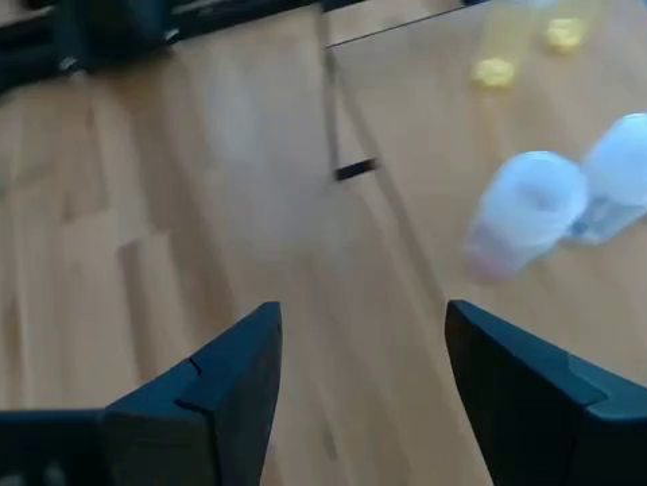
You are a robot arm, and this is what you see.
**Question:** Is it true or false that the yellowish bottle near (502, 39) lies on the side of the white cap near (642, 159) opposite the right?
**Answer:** True

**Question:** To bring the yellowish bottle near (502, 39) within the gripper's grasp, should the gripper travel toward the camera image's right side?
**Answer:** Yes

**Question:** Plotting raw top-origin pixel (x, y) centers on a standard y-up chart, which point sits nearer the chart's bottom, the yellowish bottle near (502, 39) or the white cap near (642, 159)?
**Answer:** The yellowish bottle

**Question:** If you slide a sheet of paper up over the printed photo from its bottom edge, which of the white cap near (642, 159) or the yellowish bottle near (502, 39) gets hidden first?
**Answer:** The white cap

